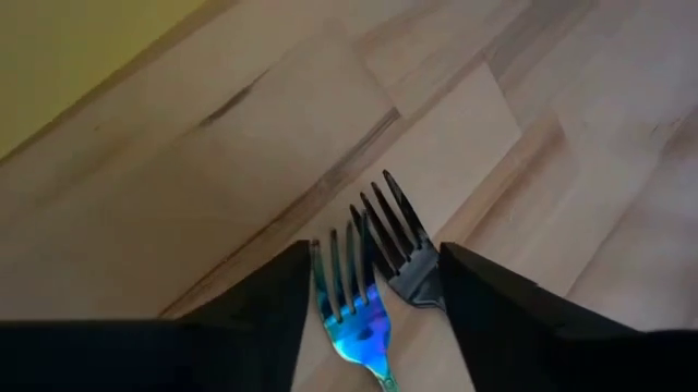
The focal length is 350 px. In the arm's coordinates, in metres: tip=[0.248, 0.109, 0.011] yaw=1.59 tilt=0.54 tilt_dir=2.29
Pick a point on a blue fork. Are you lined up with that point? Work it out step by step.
Blue fork: pixel (357, 327)
Going straight down, the gripper lands at: (348, 249)
Offset right in the image ≈ 0.002 m
Offset up in the image ≈ -0.029 m
Image right, in the arm's axes = (cos(yaw), sin(yaw)) = (cos(1.59), sin(1.59)) = (-0.019, 1.000)
Image up, in the arm's axes = (-sin(yaw), cos(yaw)) = (-1.000, -0.019)
Move = offset right * image right + offset up * image up = 0.002 * (-0.019, 1.000) + (-0.029) * (-1.000, -0.019) = (0.029, 0.003) m
Goal = tip + move = (0.248, 0.109) + (0.029, 0.003) = (0.277, 0.112) m
Length of the move = sqrt(0.029^2 + 0.003^2) = 0.029 m
Lined up (within 0.02 m)? 0.029 >= 0.02, so no
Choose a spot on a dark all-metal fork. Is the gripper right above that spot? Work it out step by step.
Dark all-metal fork: pixel (408, 266)
Going straight down, the gripper lands at: (348, 249)
Offset right in the image ≈ 0.027 m
Offset up in the image ≈ -0.009 m
Image right, in the arm's axes = (cos(yaw), sin(yaw)) = (cos(1.59), sin(1.59)) = (-0.019, 1.000)
Image up, in the arm's axes = (-sin(yaw), cos(yaw)) = (-1.000, -0.019)
Move = offset right * image right + offset up * image up = 0.027 * (-0.019, 1.000) + (-0.009) * (-1.000, -0.019) = (0.008, 0.027) m
Goal = tip + move = (0.248, 0.109) + (0.008, 0.027) = (0.256, 0.136) m
Length of the move = sqrt(0.008^2 + 0.027^2) = 0.028 m
Lined up (within 0.02 m)? 0.028 >= 0.02, so no
